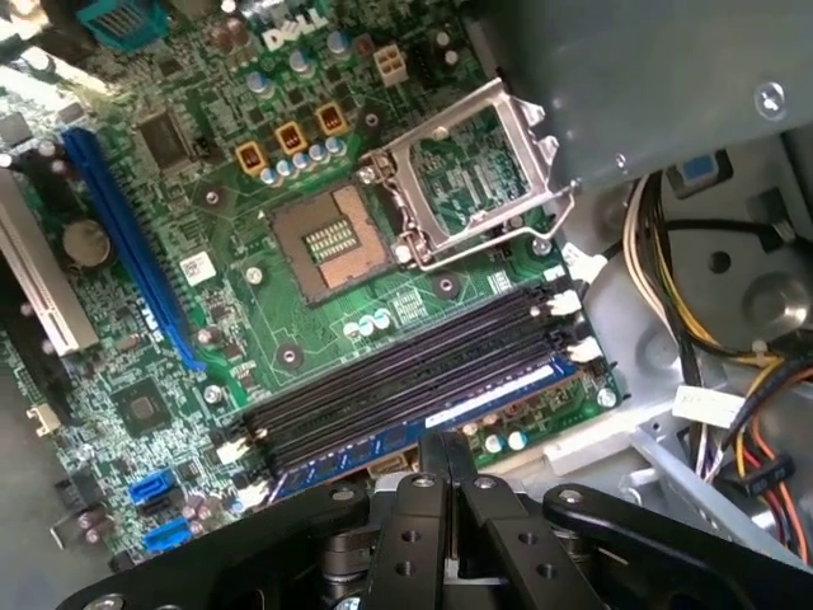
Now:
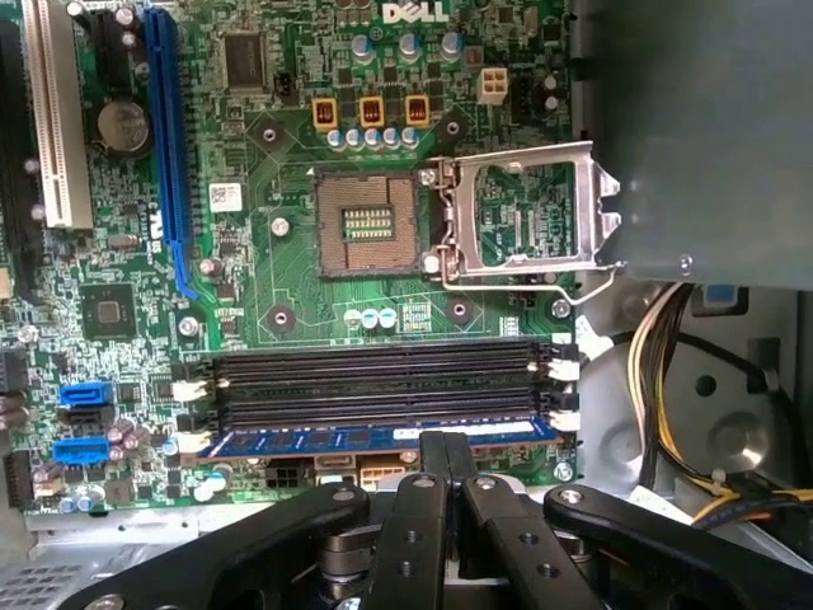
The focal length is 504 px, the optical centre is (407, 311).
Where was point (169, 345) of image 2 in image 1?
[203, 416]
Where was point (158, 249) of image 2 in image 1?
[160, 337]
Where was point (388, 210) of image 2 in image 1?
[343, 220]
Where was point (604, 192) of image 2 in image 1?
[531, 121]
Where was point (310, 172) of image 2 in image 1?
[261, 215]
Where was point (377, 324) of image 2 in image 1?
[375, 328]
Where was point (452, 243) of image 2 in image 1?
[413, 226]
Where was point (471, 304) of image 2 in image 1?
[455, 275]
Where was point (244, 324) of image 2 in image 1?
[260, 373]
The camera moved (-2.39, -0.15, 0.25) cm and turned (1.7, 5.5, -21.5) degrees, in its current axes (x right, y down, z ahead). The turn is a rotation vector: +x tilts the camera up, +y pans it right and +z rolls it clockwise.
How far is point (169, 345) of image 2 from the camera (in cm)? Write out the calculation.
Match in image 1: (203, 416)
Lens distortion: small
With the camera's turn undone = (203, 416) rotated by (-1.7, -5.5, 21.5) degrees = (115, 341)
Parallax in x = 115 - 169 = -54 px
Pixels from centre = 115 - 407 = -292 px
Depth = (focal length * move right - pixels from centre * move ahead) / parallax = (504 * (-2.39) - (-292) * 0.25) / (-54) = (-1204.56 - (-73)) / (-54) = -1131.56 / (-54) = 21.0 cm
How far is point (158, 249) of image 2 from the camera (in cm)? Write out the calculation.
Match in image 1: (160, 337)
Lens distortion: small
With the camera's turn undone = (160, 337) rotated by (-1.7, -5.5, 21.5) degrees = (104, 247)
Parallax in x = 104 - 158 = -54 px
Pixels from centre = 104 - 407 = -303 px
Depth = (focal length * move right - pixels from centre * move ahead) / parallax = (504 * (-2.39) - (-303) * 0.25) / (-54) = (-1204.56 - (-75.75)) / (-54) = -1128.81 / (-54) = 20.9 cm
